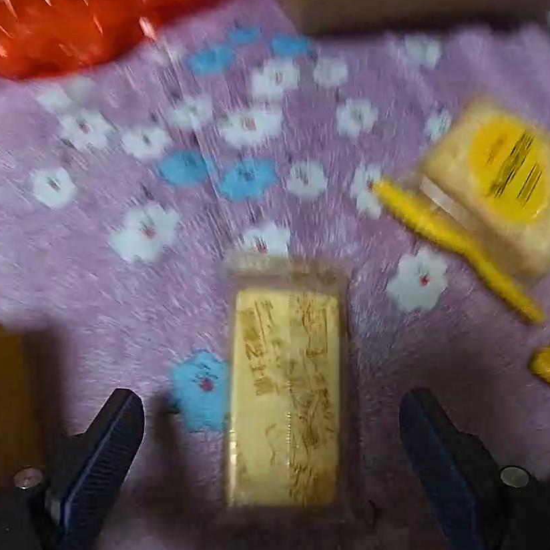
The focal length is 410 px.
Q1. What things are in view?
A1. Two wrapped food-like packages, a yellow stick-like object, a shiny red item, a brown object at the left, part of another yellow item at the right, and the gripper's jaws are on or above a flowered purple cloth.

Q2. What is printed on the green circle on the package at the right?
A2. The circle on that package is yellow, not green, and it has dark markings too blurry to read.

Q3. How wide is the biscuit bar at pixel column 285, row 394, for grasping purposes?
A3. To fit around the biscuit bar at pixel column 285, row 394, the fingers should spread 3.6 cm.

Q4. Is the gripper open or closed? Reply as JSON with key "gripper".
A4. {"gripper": "open"}

